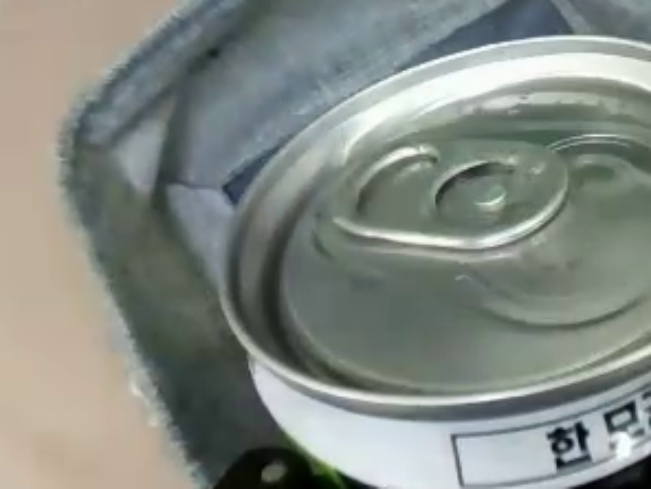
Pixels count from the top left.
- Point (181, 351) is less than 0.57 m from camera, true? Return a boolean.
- True
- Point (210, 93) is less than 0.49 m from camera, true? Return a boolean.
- True
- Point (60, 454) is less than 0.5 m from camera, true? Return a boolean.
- True
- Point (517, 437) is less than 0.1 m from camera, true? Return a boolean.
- True
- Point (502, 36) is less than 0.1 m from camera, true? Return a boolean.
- False
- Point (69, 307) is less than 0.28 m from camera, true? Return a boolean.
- False
